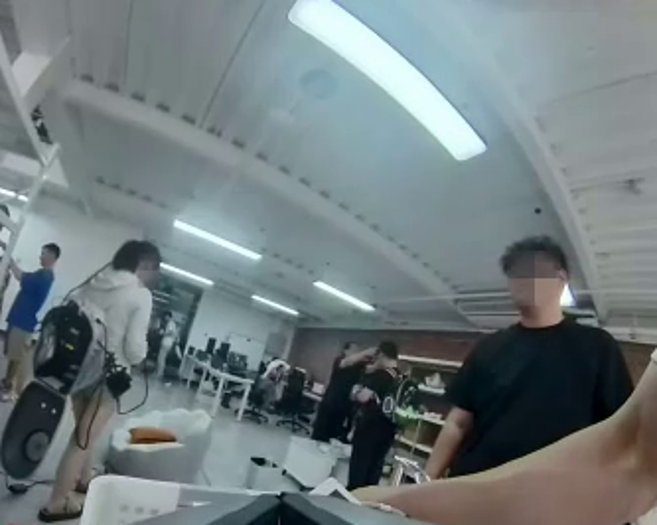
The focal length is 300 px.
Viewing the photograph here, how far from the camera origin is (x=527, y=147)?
1774 mm

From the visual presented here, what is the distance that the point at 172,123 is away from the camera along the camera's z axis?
2.519 meters

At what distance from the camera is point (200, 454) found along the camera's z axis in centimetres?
190.1

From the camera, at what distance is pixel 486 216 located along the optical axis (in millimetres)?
2873

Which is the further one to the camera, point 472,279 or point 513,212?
point 472,279

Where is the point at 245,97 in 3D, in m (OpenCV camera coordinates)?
(-0.604, -1.332, 2.288)

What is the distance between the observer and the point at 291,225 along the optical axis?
410.3 centimetres

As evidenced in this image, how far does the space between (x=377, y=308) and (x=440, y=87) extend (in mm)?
4176

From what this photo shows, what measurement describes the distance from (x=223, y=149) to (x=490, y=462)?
3027mm

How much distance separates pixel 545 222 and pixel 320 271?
3.550m

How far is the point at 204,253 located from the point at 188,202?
129.5 centimetres

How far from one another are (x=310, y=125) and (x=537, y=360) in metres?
2.270

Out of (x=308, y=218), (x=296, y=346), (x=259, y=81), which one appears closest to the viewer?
(x=259, y=81)

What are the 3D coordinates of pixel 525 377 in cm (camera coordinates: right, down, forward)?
(67.1, 34.2, 87.6)

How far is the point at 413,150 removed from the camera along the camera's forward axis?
2453 millimetres

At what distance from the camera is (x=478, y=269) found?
380.2 centimetres

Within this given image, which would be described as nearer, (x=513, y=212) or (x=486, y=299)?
(x=513, y=212)

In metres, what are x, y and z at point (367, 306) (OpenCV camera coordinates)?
(0.708, 0.767, 5.297)

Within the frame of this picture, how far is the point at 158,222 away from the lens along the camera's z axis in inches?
179.68

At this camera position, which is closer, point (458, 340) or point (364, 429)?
point (364, 429)

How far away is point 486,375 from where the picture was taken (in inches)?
39.53

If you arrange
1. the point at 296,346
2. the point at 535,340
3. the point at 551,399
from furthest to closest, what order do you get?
the point at 296,346
the point at 535,340
the point at 551,399

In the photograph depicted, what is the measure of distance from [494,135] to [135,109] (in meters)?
2.867
